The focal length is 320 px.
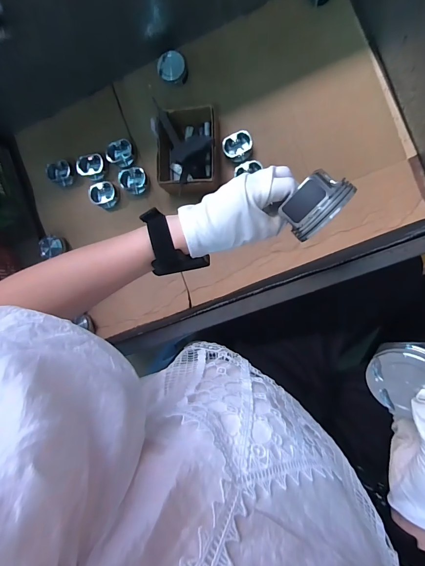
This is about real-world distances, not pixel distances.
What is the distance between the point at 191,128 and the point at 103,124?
253 millimetres

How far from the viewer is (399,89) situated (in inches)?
30.43

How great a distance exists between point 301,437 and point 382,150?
809mm

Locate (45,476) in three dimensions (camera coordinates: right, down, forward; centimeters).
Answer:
(-6.3, 7.3, 11.9)

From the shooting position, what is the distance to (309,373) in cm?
50.5

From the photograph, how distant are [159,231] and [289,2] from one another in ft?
2.895

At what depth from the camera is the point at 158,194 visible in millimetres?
946

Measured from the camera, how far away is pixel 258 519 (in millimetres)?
190

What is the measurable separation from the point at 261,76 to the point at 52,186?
718 millimetres

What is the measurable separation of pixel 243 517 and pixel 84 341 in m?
0.152

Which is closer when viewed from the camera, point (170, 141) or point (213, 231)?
point (213, 231)

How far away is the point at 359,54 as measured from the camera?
33.25 inches

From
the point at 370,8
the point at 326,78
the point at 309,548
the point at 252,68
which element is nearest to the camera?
the point at 309,548

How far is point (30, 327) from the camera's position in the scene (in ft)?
0.698

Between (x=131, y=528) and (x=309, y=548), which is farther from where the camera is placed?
(x=309, y=548)

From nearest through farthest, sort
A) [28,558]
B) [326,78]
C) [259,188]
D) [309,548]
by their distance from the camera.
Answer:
[28,558] → [309,548] → [259,188] → [326,78]

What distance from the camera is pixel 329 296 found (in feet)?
1.749

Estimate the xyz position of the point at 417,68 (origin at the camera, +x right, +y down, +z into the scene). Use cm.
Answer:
(44.3, -46.3, 68.0)

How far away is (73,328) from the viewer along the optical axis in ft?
0.752

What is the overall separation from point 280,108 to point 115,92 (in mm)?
474

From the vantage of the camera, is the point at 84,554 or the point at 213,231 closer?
the point at 84,554

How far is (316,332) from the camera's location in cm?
52.3

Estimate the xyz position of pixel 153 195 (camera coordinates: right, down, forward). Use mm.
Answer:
(-178, -263, 947)
